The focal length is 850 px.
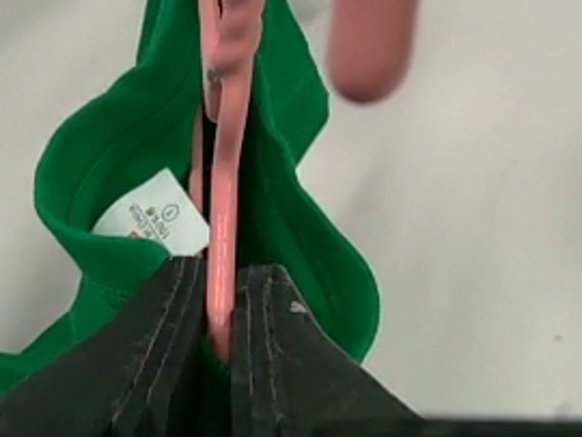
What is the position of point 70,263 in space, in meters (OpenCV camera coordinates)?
(-0.139, 0.028, 0.525)

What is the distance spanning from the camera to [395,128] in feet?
2.011

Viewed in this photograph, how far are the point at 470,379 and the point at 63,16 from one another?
0.429 m

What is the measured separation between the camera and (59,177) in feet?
0.687

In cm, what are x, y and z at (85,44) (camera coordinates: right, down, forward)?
(-16.3, -13.8, 65.5)

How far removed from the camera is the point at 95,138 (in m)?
0.213

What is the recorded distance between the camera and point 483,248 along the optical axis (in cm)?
54.9

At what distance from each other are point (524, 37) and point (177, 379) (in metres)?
0.646

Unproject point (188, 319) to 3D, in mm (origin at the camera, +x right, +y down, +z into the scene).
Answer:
(-14, 13, 113)

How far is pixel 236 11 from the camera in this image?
0.137 metres

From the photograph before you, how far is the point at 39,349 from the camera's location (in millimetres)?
475

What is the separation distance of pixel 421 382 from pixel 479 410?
35mm

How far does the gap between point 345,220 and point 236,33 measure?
42.4 centimetres

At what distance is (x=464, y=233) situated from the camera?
21.85 inches

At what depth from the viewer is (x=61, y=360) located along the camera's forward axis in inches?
3.74

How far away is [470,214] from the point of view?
0.566m
